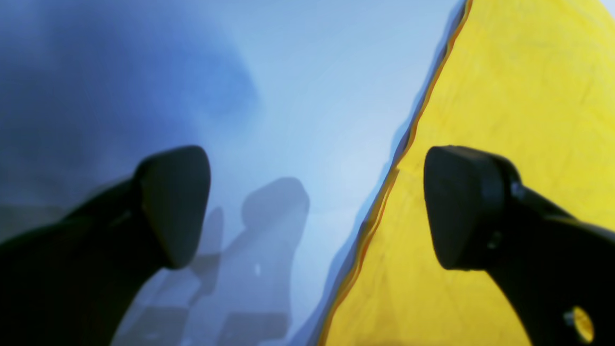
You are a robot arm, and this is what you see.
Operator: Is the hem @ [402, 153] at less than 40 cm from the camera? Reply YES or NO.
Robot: YES.
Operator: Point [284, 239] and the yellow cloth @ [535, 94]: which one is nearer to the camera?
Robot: point [284, 239]
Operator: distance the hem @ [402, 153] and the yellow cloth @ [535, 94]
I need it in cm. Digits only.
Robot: 13.6
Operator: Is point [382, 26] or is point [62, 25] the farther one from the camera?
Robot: point [382, 26]
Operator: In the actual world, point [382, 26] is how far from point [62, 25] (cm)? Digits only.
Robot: 19.2
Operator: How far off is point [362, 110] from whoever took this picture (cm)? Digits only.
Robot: 19.4
